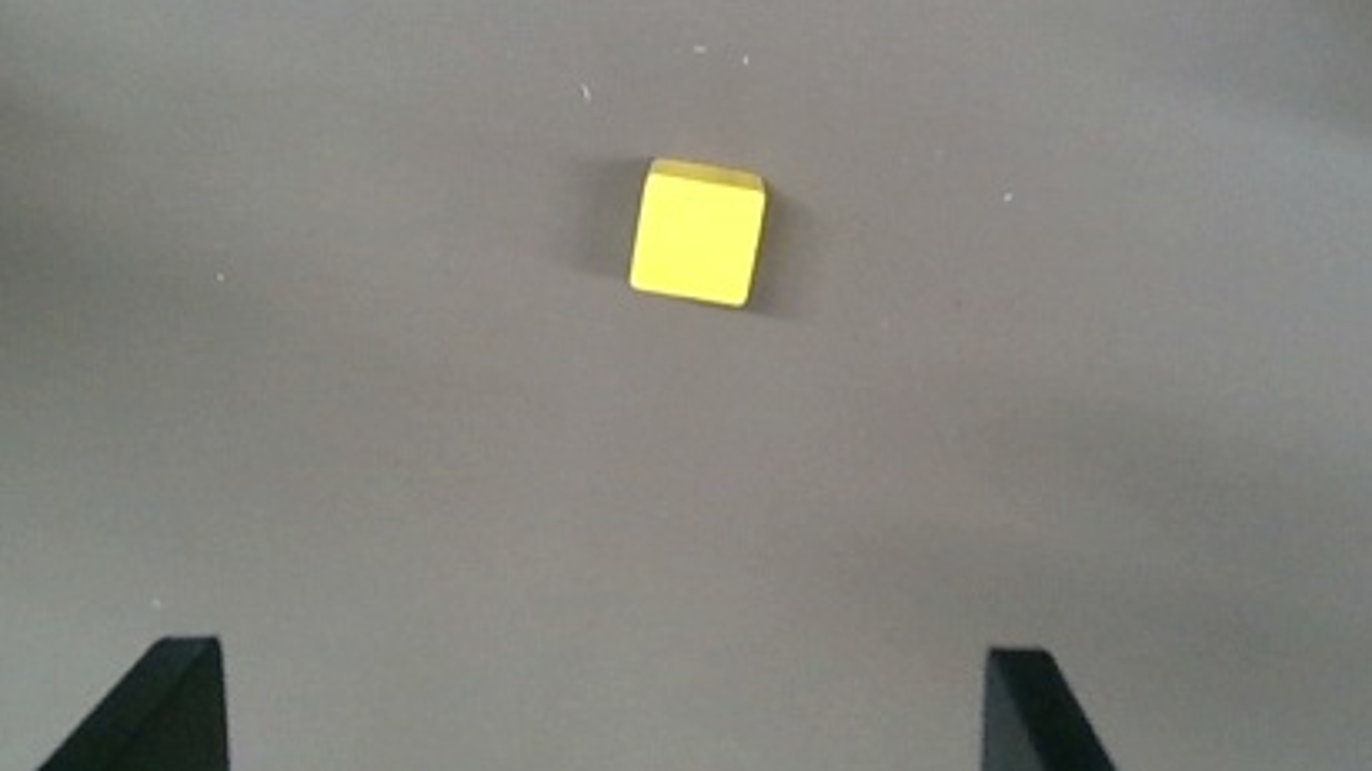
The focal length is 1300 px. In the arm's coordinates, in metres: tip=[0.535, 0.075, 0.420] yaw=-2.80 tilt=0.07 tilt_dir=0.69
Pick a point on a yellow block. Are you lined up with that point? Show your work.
Yellow block: pixel (699, 228)
Spot straight below the gripper: (728, 224)
Offset right in the picture ≈ -0.012 m
Offset up in the picture ≈ -0.002 m
Picture right, in the arm's axes = (cos(yaw), sin(yaw)) = (cos(-2.80), sin(-2.80)) = (-0.942, -0.335)
Picture up, in the arm's axes = (-sin(yaw), cos(yaw)) = (0.335, -0.942)
Move = offset right · picture right + offset up · picture up = -0.012 · (-0.942, -0.335) + (-0.002) · (0.335, -0.942) = (0.011, 0.006) m
Target = tip + move = (0.535, 0.075) + (0.011, 0.006) = (0.546, 0.081) m
Distance to move = √(0.011² + 0.006²) = 0.013 m
Lined up (within 0.02 m)? 0.013 < 0.02, so yes
